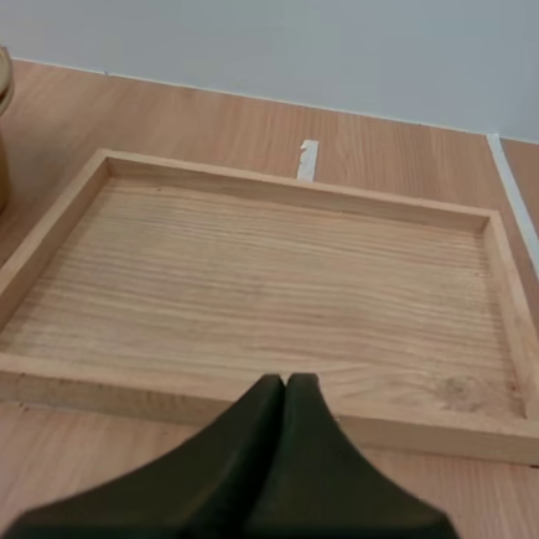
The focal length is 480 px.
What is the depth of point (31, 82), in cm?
38.9
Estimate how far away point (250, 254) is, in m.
0.27
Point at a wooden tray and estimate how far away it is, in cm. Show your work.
Pixel: (172, 281)
Edge pixels: (1, 268), (536, 337)
Size in pixels = √((536 − 1)² + (337 − 268)²) = 539 px
True size ≈ 25.8 cm
Depth = focal length × true size ÷ size in pixels = 480 × 25.8 ÷ 539 = 23.0 cm
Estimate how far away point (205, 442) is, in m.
0.08
